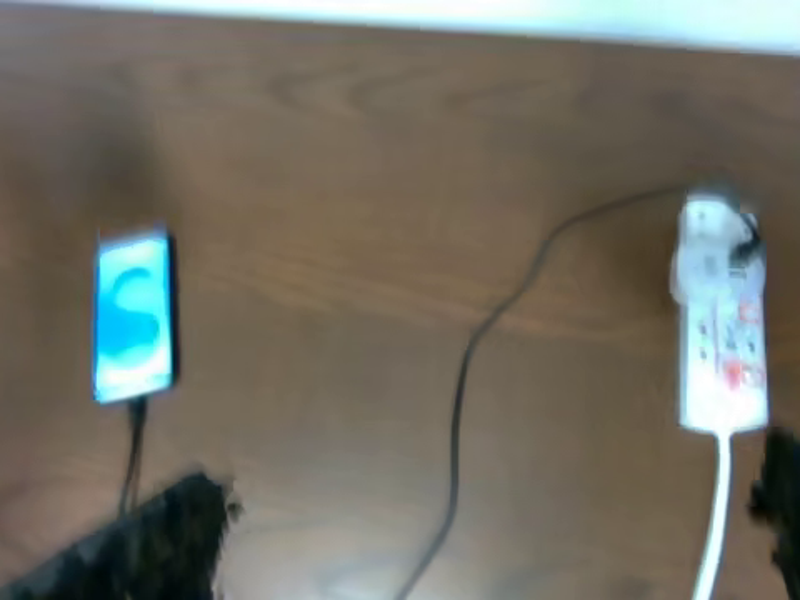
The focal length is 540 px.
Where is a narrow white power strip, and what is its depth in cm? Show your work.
Pixel: (715, 285)
Edge pixels: (715, 193), (724, 538)
Apparent span = sqrt((724 - 715)**2 + (538 - 193)**2) = 345 px
Real span ~ 29.1 cm
Depth = focal length * real span / apparent span = 540 * 29.1 / 345 = 45.5 cm
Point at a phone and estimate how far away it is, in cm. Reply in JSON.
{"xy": [134, 365], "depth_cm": 48.9}
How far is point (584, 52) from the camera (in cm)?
58.9
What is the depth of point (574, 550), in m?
0.42
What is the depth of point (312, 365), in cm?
48.7
